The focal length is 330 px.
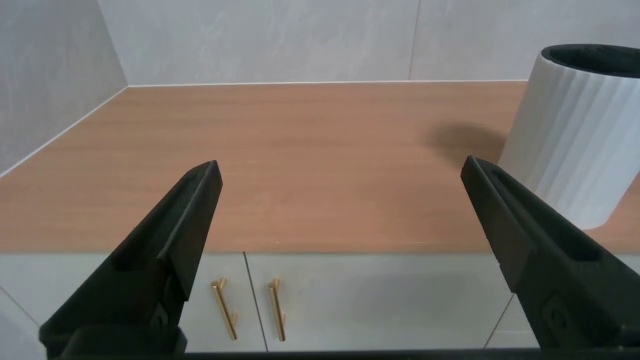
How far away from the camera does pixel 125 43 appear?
0.834m

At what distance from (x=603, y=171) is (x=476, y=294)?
0.764 ft

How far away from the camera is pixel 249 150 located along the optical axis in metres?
0.606

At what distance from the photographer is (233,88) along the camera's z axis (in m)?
0.872

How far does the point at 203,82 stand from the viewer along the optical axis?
900 mm

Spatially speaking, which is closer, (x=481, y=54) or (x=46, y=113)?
(x=46, y=113)

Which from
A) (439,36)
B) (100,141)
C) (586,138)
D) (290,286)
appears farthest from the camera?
(439,36)

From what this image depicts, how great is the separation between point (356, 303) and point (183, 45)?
75.9 centimetres

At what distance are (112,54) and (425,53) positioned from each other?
2.672 ft

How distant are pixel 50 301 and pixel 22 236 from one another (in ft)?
0.416

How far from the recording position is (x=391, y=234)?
0.426 meters

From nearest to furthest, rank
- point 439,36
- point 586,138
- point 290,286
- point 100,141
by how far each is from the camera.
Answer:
1. point 586,138
2. point 290,286
3. point 100,141
4. point 439,36

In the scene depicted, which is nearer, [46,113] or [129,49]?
[46,113]

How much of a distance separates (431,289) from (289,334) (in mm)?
262

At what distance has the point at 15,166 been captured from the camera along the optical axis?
0.578m

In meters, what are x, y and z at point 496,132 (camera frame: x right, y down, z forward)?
(0.358, -0.104, 0.648)

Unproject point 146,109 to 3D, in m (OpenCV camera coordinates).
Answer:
(-0.409, -0.179, 0.770)

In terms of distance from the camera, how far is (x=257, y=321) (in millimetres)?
538

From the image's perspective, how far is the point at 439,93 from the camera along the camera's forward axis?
822 millimetres

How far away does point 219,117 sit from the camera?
2.384 feet

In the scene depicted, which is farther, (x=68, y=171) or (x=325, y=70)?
(x=325, y=70)

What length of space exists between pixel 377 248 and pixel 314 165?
0.205 meters

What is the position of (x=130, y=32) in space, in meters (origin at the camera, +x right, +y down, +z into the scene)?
(-0.478, -0.387, 0.819)
